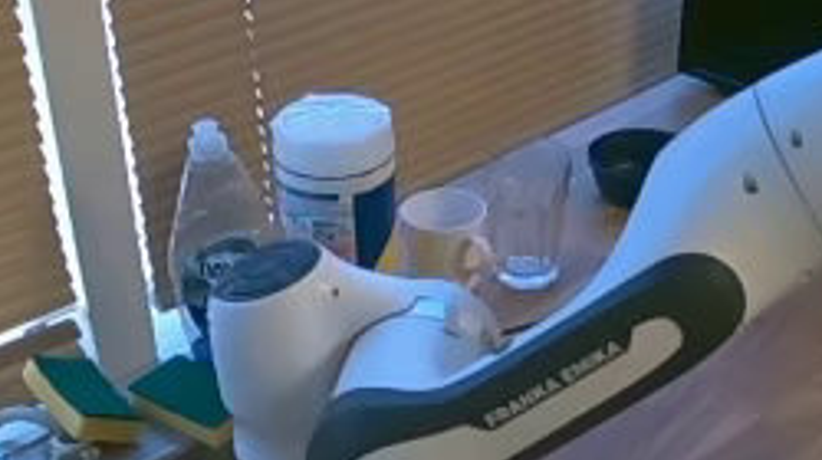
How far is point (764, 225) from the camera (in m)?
0.684
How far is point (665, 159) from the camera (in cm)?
72.2
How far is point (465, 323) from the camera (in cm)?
79.3
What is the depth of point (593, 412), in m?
0.699
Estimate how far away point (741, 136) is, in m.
0.691
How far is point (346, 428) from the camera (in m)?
0.716
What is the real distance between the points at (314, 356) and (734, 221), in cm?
26.4
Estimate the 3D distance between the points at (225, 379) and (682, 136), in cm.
31.1
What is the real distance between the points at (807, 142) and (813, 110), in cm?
1.8
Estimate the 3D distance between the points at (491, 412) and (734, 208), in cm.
16.6
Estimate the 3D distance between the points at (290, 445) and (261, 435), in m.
0.019
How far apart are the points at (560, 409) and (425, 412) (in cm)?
7.2
